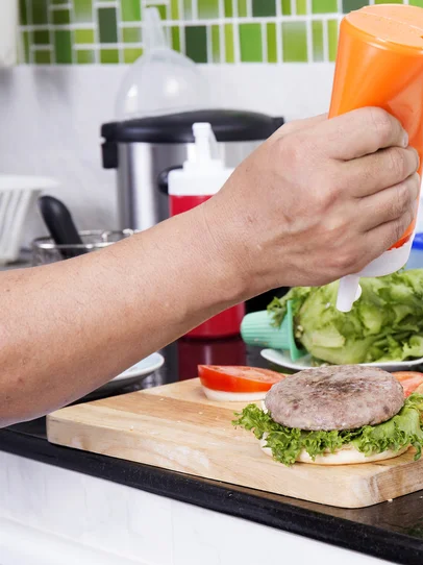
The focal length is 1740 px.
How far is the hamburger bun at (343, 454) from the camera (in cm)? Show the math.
Edges: (259, 443), (407, 451)
Real size ≈ 10.0 cm
Size in pixels = sqrt((407 - 259)^2 + (451 - 443)^2) = 148 px
Depth = focal length * real size / size in pixels = 1740 * 10.0 / 148 = 117.6 cm
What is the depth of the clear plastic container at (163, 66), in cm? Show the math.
Edges: (152, 7), (152, 116)
Real size ≈ 12.3 cm
Size in pixels = 116 - 7 = 109 px
Depth = focal length * real size / size in pixels = 1740 * 12.3 / 109 = 196.3 cm
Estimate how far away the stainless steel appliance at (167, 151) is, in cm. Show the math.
Edges: (100, 150), (284, 123)
Real size ≈ 20.0 cm
Size in pixels = sqrt((284 - 100)^2 + (150 - 123)^2) = 186 px
Depth = focal length * real size / size in pixels = 1740 * 20.0 / 186 = 187.1 cm
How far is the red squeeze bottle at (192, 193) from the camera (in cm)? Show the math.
Edges: (195, 122), (214, 338)
Real size ≈ 20.3 cm
Size in pixels = sqrt((214 - 195)^2 + (338 - 122)^2) = 217 px
Depth = focal length * real size / size in pixels = 1740 * 20.3 / 217 = 162.8 cm
